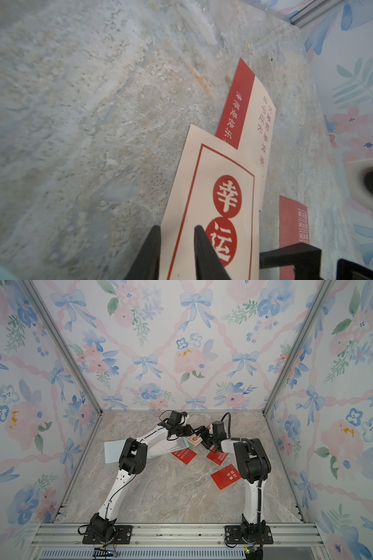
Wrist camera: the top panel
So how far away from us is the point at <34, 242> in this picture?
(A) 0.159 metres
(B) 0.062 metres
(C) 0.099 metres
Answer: B
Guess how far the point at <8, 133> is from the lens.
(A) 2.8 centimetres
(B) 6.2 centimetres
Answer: B
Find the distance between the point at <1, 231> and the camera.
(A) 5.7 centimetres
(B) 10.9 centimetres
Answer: A
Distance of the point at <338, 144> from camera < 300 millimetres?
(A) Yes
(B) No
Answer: B
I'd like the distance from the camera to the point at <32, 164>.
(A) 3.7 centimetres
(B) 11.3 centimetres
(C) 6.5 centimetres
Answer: C
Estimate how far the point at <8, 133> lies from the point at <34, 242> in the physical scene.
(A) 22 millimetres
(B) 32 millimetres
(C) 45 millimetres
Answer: C
